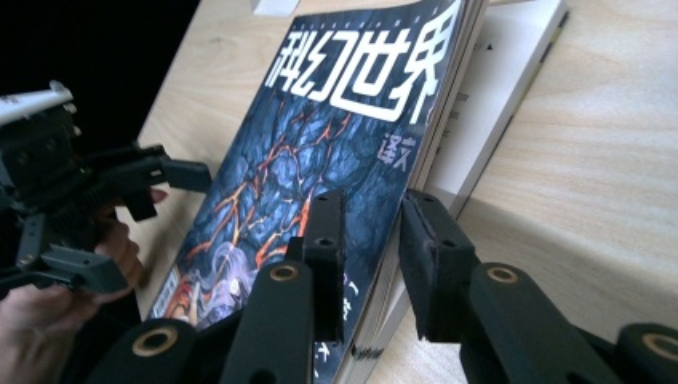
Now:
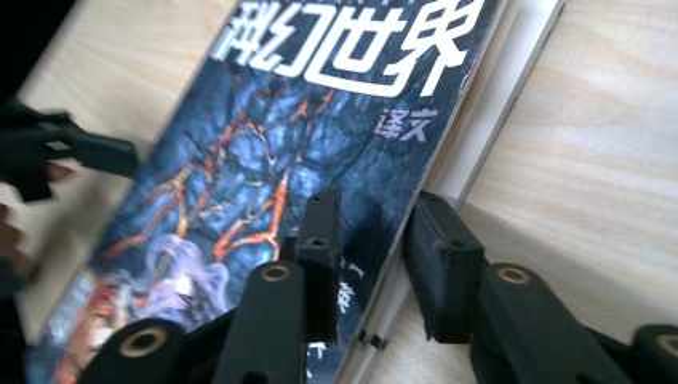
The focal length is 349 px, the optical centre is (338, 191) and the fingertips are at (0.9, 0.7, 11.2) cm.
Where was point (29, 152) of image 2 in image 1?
[137, 180]
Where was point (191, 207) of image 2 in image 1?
[242, 219]
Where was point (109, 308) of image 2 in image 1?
[187, 300]
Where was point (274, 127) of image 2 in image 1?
[304, 149]
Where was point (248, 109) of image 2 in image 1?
[287, 133]
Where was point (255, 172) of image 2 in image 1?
[288, 190]
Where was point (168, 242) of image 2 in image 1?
[226, 249]
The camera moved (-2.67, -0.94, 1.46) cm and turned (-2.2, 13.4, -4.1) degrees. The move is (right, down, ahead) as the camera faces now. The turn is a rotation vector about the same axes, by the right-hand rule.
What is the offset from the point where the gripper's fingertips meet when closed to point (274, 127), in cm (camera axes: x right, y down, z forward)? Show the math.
In image 1: (304, 149)
Lens distortion: small
Corrected for the turn = (304, 149) rotated by (2.2, -13.4, 4.1) degrees = (222, 127)
Shift in x = 222 - 274 = -52 px
Pixels from centre = 222 - 338 = -116 px
Depth = (focal length * move right - pixels from centre * move ahead) / shift = (349 * (-2.67) - (-116) * 1.46) / (-52) = (-931.83 - (-169.36)) / (-52) = -762.47 / (-52) = 14.7 cm
Right of the camera = (x - centre x) * depth / focal length = (274 - 338) * 14.7 / 349 = -2.7 cm
Down from the camera = (y - centre y) * depth / focal length = (127 - 191) * 14.7 / 349 = -2.7 cm
From the fingertips = (right, down, depth) - fingertips = (-2.7, -2.7, 14.7) - (0.9, 0.7, 11.2) = (-3.6, -3.4, 3.5) cm
If I closed now, would that point be between the fingertips? no
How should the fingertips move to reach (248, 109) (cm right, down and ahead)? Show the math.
In image 1: (287, 133)
Lens distortion: small
Corrected for the turn = (287, 133) rotated by (2.2, -13.4, 4.1) degrees = (204, 108)
Shift in x = 204 - 248 = -44 px
Pixels from centre = 204 - 338 = -134 px
Depth = (focal length * move right - pixels from centre * move ahead) / shift = (349 * (-2.67) - (-134) * 1.46) / (-44) = (-931.83 - (-195.64)) / (-44) = -736.19 / (-44) = 16.7 cm
Right of the camera = (x - centre x) * depth / focal length = (248 - 338) * 16.7 / 349 = -4.3 cm
Down from the camera = (y - centre y) * depth / focal length = (109 - 191) * 16.7 / 349 = -3.9 cm
From the fingertips = (right, down, depth) - fingertips = (-4.3, -3.9, 16.7) - (0.9, 0.7, 11.2) = (-5.2, -4.6, 5.5) cm
If I closed now, would that point be between the fingertips? no
